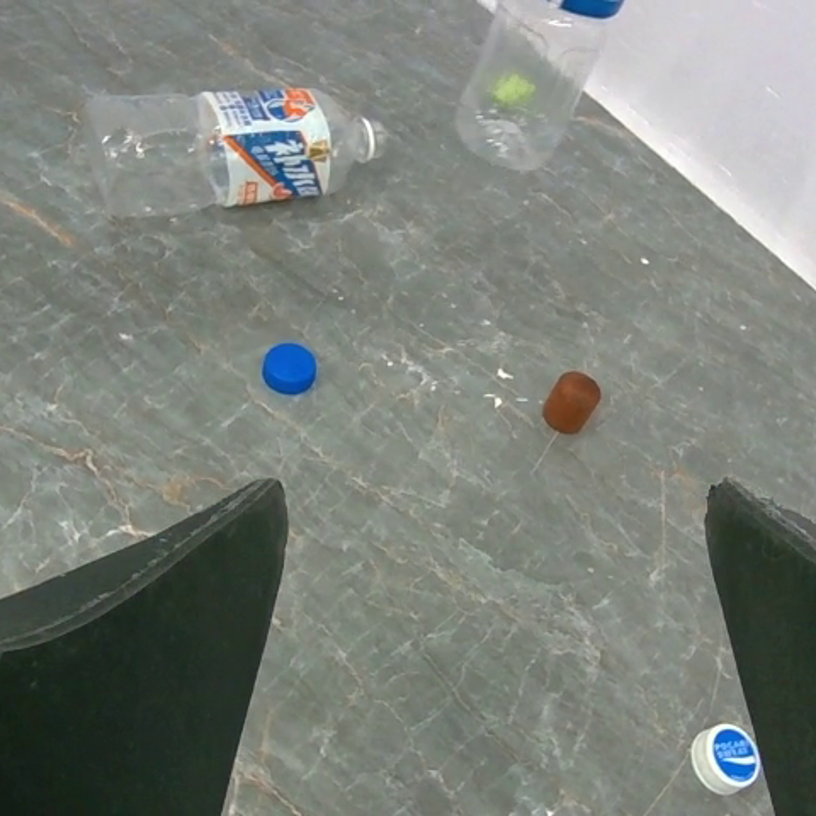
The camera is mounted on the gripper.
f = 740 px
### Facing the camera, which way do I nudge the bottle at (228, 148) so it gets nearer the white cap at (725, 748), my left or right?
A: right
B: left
B

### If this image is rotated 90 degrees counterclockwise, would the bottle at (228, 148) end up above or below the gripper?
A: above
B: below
B

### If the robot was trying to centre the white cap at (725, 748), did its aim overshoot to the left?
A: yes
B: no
A

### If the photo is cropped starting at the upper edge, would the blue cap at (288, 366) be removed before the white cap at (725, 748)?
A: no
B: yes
B

